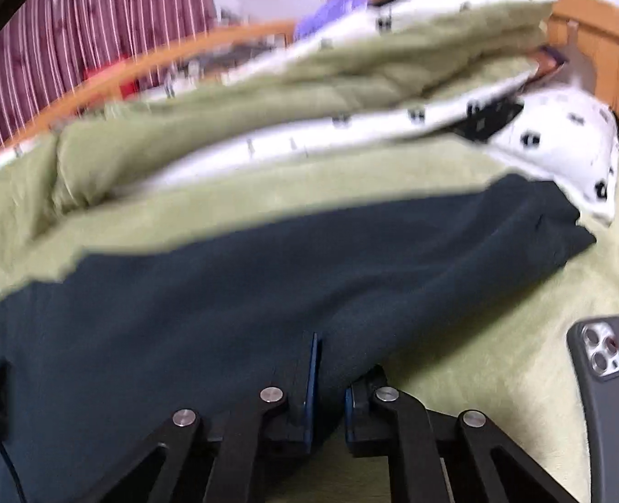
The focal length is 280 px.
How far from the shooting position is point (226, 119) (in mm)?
326

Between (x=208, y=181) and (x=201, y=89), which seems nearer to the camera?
(x=208, y=181)

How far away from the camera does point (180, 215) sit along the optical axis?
282 mm

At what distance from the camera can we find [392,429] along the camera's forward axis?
6.5 cm

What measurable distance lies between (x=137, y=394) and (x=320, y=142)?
322 millimetres

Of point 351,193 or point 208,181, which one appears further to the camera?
point 208,181

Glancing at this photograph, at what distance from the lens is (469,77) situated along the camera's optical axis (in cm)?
32.7

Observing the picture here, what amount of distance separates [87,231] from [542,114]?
2.176 feet

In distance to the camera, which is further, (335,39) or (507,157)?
(335,39)

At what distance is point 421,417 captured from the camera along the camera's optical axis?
0.064m

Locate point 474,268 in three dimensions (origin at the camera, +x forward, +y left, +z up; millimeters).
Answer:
(133, -88, -8)

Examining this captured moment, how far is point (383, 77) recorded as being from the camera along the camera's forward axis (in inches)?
13.38

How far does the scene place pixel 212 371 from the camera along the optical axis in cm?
12.8

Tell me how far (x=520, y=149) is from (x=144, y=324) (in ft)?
1.375

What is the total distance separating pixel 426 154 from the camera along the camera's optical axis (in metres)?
0.312

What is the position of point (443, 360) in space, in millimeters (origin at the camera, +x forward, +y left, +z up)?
(124, -68, -55)

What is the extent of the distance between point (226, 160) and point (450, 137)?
313mm
